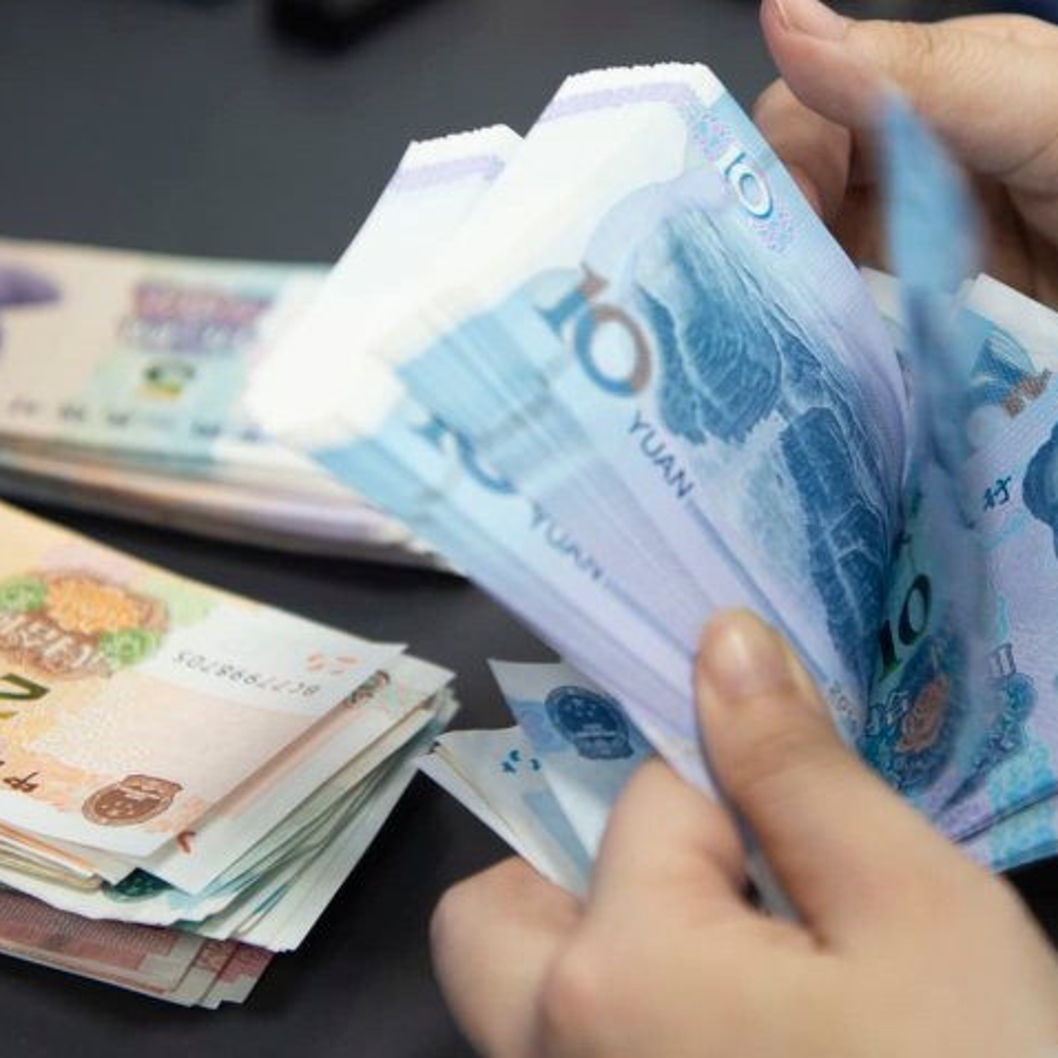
Q1. Tell me how far into the scene the blue 10 yuan note at <678, 366> sits, measured from the camera.
A1. 41.1 centimetres

Q2. For a two-finger grasp, how wide is the blue 10 yuan note at <678, 366>?
A2. 6.6 centimetres

